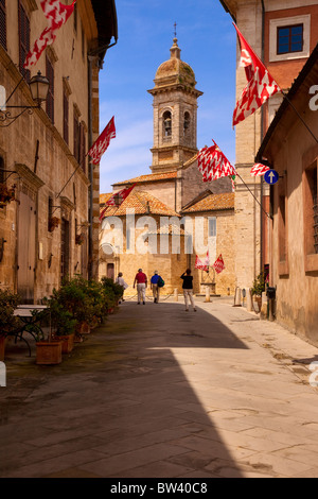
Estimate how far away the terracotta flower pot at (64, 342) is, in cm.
887.5
